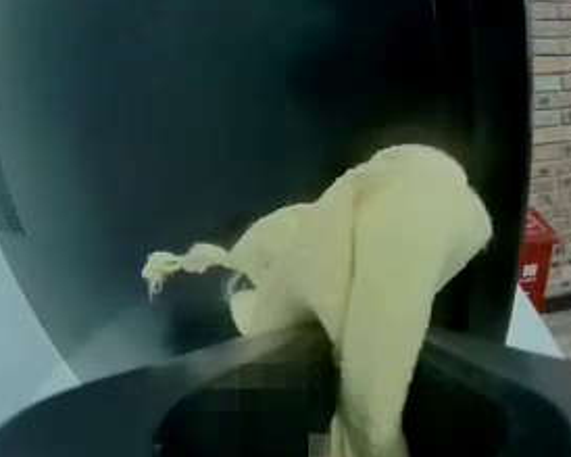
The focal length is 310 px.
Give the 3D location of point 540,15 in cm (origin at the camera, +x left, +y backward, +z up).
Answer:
(-79.4, -63.8, 65.4)

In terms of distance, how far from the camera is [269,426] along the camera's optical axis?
3.05 inches

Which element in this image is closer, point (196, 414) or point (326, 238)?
point (196, 414)

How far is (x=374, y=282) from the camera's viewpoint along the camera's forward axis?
84mm

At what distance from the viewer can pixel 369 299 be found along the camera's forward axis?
0.278 ft

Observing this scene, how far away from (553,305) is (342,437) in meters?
1.56

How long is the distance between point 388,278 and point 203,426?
5.6 centimetres

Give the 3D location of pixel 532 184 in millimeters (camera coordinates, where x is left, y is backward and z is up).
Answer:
(-876, -905, 125)

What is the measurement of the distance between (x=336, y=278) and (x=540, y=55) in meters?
1.14

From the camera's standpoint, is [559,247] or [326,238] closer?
[326,238]

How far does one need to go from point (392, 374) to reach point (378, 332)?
0.01m

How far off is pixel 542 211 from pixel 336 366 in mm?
1267

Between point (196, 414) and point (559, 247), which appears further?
point (559, 247)

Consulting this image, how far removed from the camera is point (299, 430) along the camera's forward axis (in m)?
0.09

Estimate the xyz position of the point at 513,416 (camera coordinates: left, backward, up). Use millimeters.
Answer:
(-42, -49, -39)

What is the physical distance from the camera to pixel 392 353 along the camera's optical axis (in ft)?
0.27

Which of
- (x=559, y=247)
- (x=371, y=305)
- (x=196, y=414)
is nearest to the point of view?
(x=196, y=414)

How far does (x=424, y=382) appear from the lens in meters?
0.08

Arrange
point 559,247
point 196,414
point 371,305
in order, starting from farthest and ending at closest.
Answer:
point 559,247 → point 371,305 → point 196,414

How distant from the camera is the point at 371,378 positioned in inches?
3.34

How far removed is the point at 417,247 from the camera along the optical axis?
8.1 cm

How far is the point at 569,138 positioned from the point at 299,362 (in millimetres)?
1256

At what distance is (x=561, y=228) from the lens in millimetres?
955
